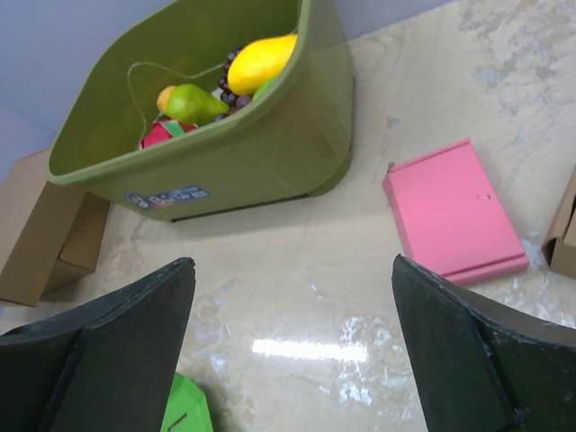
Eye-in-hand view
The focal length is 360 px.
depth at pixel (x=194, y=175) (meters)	0.375
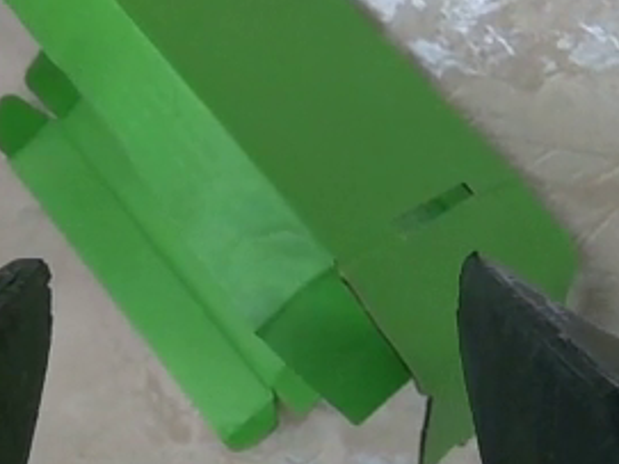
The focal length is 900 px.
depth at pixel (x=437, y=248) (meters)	0.198
